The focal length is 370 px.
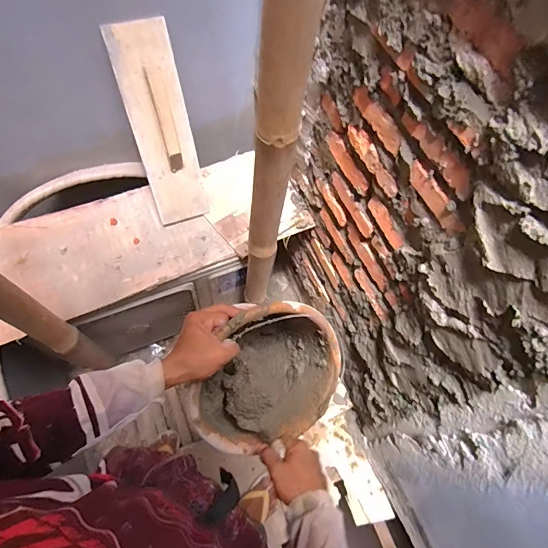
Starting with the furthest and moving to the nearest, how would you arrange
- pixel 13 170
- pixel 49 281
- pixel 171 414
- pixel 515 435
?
pixel 171 414
pixel 13 170
pixel 49 281
pixel 515 435

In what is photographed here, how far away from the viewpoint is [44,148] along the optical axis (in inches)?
43.88

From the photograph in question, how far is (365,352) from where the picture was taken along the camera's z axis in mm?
1088

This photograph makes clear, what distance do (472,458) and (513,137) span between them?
1.971ft

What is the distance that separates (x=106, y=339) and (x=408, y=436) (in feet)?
3.045

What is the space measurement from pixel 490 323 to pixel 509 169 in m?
0.249

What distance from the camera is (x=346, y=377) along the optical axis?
4.204ft

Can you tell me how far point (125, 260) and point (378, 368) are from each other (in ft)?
2.517

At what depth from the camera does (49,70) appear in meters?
0.937

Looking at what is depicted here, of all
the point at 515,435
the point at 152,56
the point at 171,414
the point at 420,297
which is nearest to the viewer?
the point at 515,435

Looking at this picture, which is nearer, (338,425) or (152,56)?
(152,56)

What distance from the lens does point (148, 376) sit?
45.6 centimetres

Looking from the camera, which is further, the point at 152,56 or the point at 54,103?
the point at 54,103

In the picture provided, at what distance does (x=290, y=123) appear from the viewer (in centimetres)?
54.2

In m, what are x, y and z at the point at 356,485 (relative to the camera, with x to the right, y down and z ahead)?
(0.275, 0.714, 1.258)

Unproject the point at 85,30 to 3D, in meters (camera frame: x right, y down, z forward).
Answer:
(-0.464, -0.598, 0.890)

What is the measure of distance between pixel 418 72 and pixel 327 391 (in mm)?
513

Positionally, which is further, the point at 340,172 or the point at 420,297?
the point at 340,172

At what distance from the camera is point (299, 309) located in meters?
0.557

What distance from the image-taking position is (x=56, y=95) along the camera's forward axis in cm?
100.6

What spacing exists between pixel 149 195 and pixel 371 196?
0.657m

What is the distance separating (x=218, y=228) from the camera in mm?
1091

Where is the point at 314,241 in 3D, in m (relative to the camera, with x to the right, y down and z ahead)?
(0.128, -0.104, 1.198)
